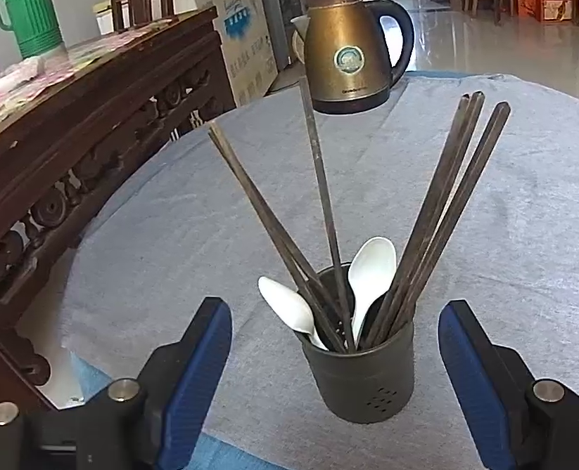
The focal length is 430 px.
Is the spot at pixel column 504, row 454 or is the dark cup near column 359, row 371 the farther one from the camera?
The dark cup near column 359, row 371
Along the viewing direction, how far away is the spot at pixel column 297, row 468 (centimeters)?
27.9 centimetres
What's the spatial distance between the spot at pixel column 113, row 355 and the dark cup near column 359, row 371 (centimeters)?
27.0 centimetres
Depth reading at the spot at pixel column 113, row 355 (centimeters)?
40.4 centimetres
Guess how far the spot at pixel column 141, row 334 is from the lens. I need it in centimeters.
42.3 centimetres
